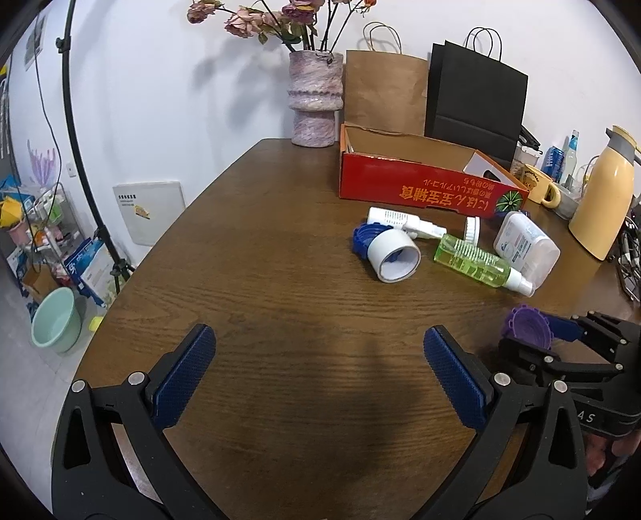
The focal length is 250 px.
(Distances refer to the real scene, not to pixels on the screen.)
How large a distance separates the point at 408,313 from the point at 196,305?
0.602 feet

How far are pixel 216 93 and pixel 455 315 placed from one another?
0.76m

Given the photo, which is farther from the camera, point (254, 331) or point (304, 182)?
point (304, 182)

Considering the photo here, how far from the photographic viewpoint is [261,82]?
539mm

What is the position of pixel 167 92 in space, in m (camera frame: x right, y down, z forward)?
(-0.478, -0.511, 0.547)

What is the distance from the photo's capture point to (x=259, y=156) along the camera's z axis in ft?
1.63

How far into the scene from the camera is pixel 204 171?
72.9 cm

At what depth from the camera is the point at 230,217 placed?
30.2 centimetres

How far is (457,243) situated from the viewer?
0.23m

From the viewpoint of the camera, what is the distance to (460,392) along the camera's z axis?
0.07 m

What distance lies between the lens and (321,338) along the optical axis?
179 mm

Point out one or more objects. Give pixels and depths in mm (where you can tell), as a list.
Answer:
- light stand [73,140]
- brown paper bag [384,92]: 479 mm
- yellow thermos [603,199]
- yellow mug [538,185]
- black bag [474,100]: 408 mm

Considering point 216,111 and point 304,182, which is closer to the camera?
point 304,182

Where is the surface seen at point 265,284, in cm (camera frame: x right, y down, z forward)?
(-4.8, 2.8, 21.8)

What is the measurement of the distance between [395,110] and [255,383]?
597 millimetres

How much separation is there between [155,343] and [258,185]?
0.29 m

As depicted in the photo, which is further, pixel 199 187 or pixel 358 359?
pixel 199 187

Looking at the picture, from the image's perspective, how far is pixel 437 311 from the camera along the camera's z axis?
0.20 metres
